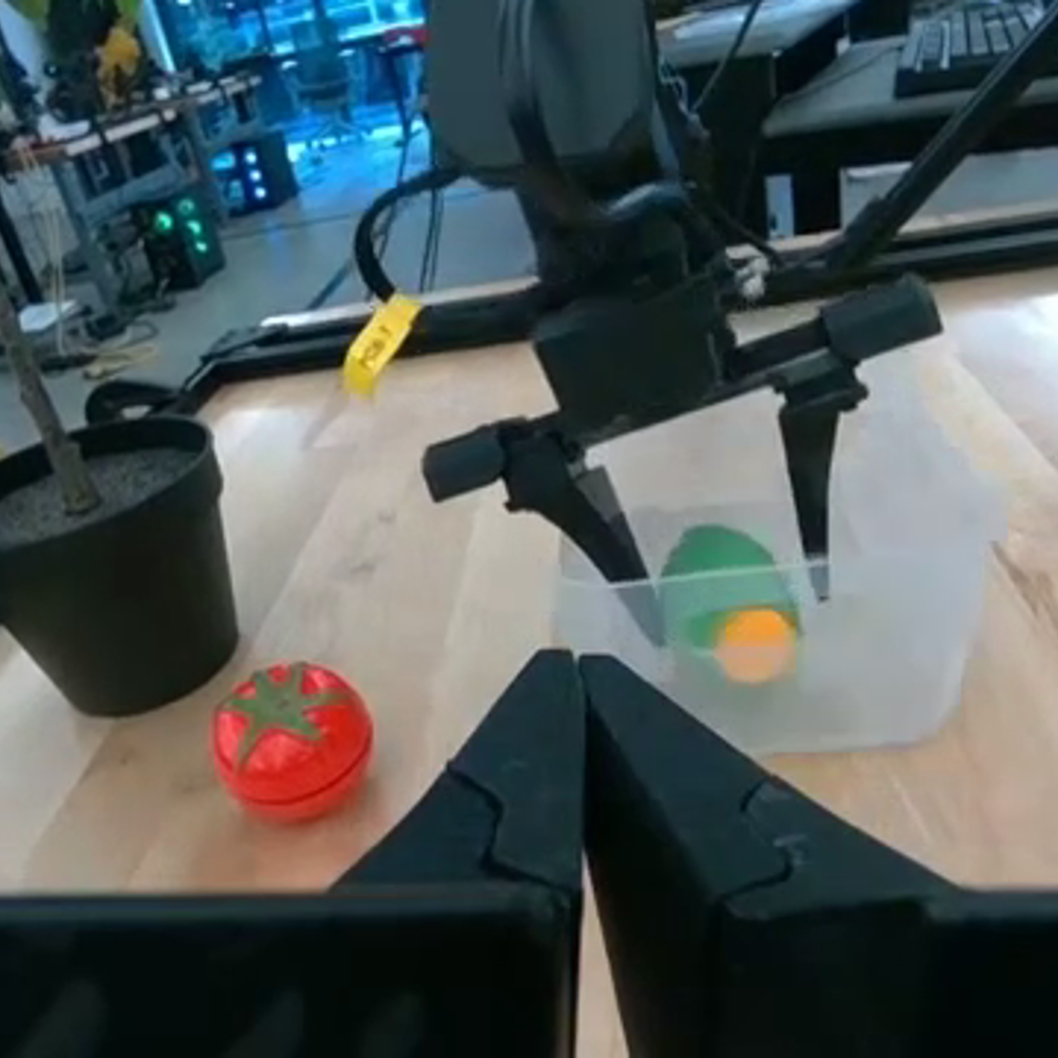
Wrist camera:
If the photo were a map with north at the top, would the red tomato seen at x=292, y=730 be south of the potted plant?
Answer:
Yes.
If the potted plant were spun around to face directly away from the red tomato seen at x=292, y=730, which side of the picture would it be facing, left or right?
Answer:
Left.
If the image is revealed gradually from the bottom up, which of the potted plant or the red tomato seen at x=292, y=730 appears last?
Answer:
The potted plant.
When the potted plant is spotted after the red tomato seen at x=292, y=730 during a straight side-to-side glance across the photo, toward which side, right or left, is the glance moving?
Answer:
Left.
